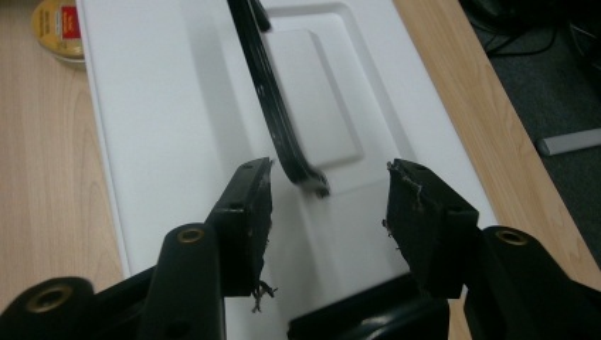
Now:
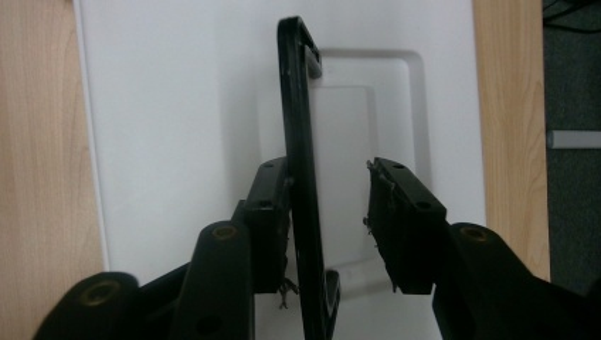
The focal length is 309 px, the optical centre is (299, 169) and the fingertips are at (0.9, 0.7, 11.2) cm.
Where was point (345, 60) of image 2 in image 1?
[288, 17]
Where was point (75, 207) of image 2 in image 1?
[86, 239]
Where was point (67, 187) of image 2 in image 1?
[78, 221]
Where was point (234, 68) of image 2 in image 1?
[200, 28]
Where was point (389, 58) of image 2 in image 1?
[324, 13]
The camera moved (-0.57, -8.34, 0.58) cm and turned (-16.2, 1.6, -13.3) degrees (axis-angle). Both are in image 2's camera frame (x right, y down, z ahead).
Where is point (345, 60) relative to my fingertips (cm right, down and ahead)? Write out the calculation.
Match in image 1: (288, 17)
Lens distortion: small
Without the rotation = (288, 17) rotated by (16.2, -1.6, 13.3) degrees = (331, -111)
Shift in y = -111 - 60 = -171 px
Pixels from centre = -111 - 169 = -280 px
Depth = (focal length * move down - pixels from centre * move ahead) / shift = (309 * (-8.34) - (-280) * 0.58) / (-171) = (-2577.06 - (-162.4)) / (-171) = -2414.66 / (-171) = 14.1 cm
Right of the camera = (x - centre x) * depth / focal length = (345 - 299) * 14.1 / 309 = 2.1 cm
Down from the camera = (y - centre y) * depth / focal length = (60 - 169) * 14.1 / 309 = -5.0 cm
From the fingertips = (right, down, depth) - fingertips = (2.1, -5.0, 14.1) - (0.9, 0.7, 11.2) = (1.2, -5.7, 2.9) cm
Would the fingertips close on that exact spot? no
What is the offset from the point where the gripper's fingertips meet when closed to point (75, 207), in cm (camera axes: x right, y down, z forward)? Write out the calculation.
Match in image 1: (86, 239)
Lens distortion: small
Without the rotation = (86, 239) rotated by (16.2, -1.6, 13.3) degrees = (73, 99)
Shift in y = 99 - 207 = -108 px
Pixels from centre = 99 - 169 = -70 px
Depth = (focal length * move down - pixels from centre * move ahead) / shift = (309 * (-8.34) - (-70) * 0.58) / (-108) = (-2577.06 - (-40.6)) / (-108) = -2536.46 / (-108) = 23.5 cm
Right of the camera ≈ -17.2 cm
Down from the camera ≈ 2.9 cm
From the fingertips = (right, down, depth) - fingertips = (-17.2, 2.9, 23.5) - (0.9, 0.7, 11.2) = (-18.1, 2.2, 12.3) cm
Would the fingertips close on that exact spot? no
